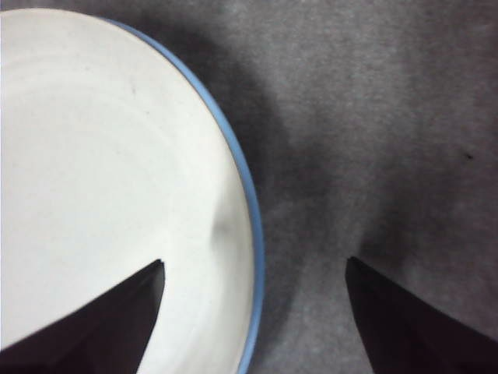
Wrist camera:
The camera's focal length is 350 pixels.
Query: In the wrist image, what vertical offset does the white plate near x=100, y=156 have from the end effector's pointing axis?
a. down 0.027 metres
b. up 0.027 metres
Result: b. up 0.027 metres
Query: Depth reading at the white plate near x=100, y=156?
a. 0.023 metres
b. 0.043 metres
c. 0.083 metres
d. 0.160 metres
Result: d. 0.160 metres
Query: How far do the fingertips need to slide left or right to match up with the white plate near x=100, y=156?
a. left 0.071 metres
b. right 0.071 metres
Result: a. left 0.071 metres
